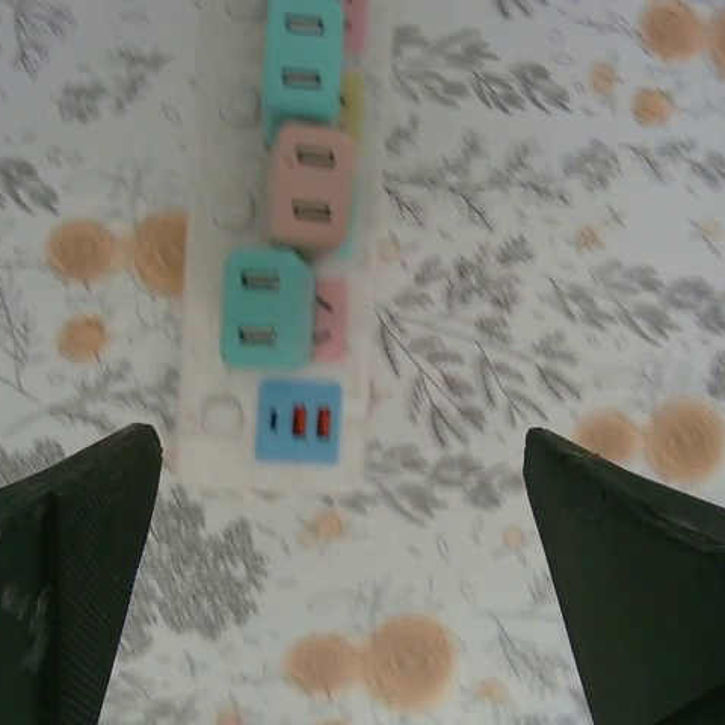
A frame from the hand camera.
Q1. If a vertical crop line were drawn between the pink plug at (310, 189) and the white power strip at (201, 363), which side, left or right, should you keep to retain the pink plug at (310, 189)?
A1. right

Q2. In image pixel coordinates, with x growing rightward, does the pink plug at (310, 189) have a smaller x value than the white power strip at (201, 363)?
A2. no

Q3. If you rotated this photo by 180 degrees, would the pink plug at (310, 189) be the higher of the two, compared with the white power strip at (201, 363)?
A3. no

